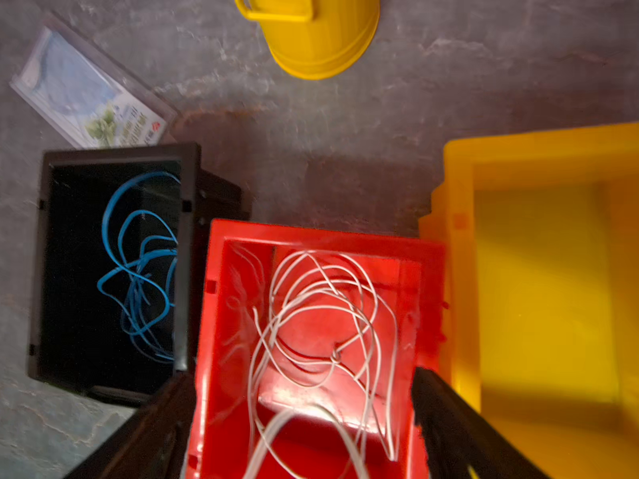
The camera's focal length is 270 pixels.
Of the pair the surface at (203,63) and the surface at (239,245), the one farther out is the surface at (203,63).
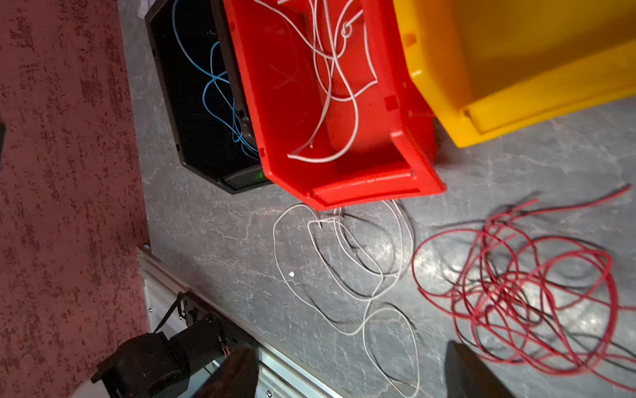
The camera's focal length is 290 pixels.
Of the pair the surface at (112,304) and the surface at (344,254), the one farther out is the surface at (112,304).
